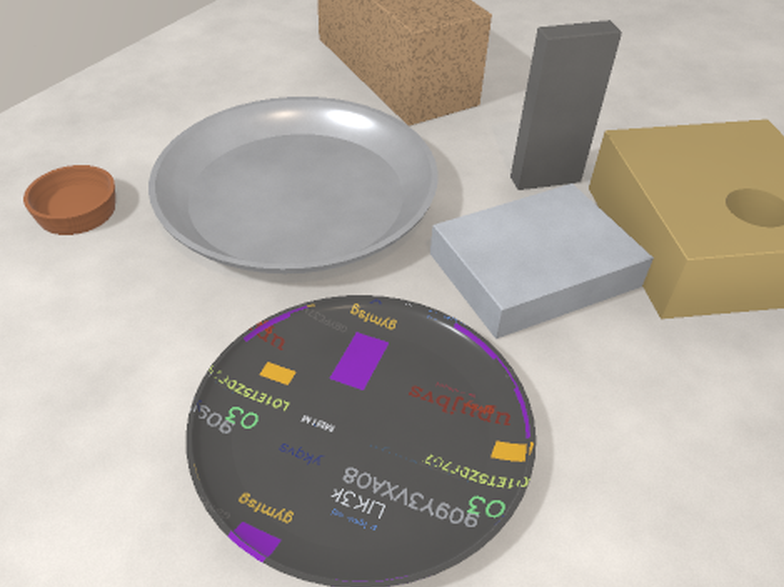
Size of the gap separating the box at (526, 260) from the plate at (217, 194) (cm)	0.9
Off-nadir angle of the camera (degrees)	45
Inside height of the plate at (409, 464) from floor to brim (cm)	0.8
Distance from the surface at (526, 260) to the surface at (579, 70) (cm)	11.0
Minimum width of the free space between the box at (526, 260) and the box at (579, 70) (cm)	2.5
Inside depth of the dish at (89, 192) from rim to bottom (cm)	1.1
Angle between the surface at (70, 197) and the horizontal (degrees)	0
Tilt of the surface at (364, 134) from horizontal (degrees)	37
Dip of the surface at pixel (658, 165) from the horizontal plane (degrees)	0
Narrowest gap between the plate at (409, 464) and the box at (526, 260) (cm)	1.1
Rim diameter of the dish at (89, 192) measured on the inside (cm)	4.6
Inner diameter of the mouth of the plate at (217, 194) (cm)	15.8
